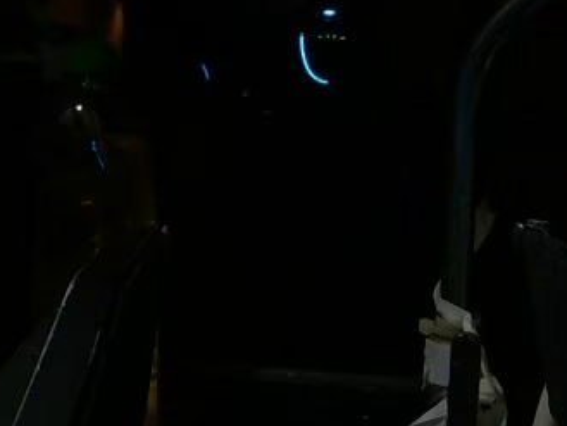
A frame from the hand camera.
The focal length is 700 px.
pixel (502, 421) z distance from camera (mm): 344
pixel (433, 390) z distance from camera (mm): 377
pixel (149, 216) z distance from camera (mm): 399
